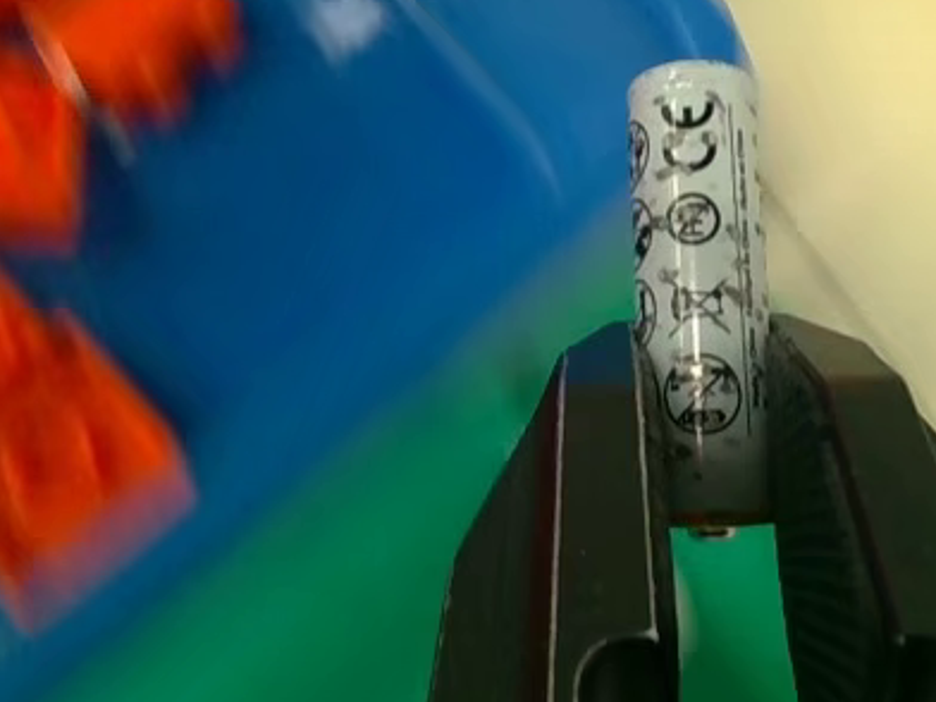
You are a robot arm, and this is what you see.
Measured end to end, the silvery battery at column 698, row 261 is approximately 0.05 metres.
